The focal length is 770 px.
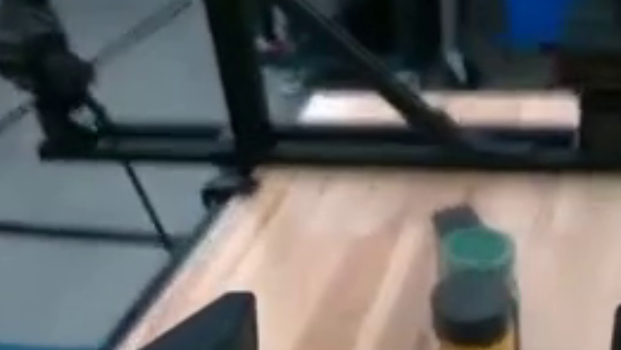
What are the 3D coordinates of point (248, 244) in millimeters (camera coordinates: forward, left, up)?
(718, 56, -64)

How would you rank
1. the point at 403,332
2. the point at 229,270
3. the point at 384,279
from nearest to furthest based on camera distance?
the point at 403,332, the point at 384,279, the point at 229,270

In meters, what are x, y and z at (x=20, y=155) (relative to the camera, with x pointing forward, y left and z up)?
(2.934, 1.067, 0.067)

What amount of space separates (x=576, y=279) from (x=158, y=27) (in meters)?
3.56

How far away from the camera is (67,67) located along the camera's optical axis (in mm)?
878

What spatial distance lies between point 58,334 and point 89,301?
13.0 cm

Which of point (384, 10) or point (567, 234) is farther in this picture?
point (384, 10)

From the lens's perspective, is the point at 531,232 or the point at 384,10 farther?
the point at 384,10

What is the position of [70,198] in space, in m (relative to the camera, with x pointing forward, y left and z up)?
(2.561, 0.774, -0.080)

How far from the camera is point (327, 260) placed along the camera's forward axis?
674mm

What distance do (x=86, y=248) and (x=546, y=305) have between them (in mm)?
1890

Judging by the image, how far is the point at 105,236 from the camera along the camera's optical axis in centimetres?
228.0

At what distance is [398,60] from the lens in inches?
115.97

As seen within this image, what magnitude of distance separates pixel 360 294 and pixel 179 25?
3513 mm

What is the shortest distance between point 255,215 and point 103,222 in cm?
173.7

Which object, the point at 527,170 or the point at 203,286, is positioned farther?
the point at 527,170

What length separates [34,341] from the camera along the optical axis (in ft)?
6.31

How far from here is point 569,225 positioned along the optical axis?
26.06 inches

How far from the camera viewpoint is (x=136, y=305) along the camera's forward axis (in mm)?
660

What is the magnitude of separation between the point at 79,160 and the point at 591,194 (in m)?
0.58

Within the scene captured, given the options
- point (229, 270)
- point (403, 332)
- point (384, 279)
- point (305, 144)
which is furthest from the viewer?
point (305, 144)

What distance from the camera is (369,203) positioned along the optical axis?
74.6 centimetres

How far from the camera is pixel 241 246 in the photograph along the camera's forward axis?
715 mm
